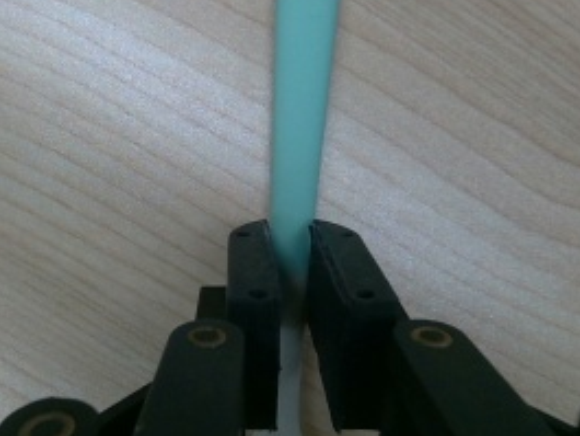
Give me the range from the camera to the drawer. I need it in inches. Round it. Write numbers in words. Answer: Drawer not found.
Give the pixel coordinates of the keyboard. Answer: Not found.
What distance is the mint-green utensil handle from the camera at (inches)? Round it. Write numbers in words. Answer: Four inches.
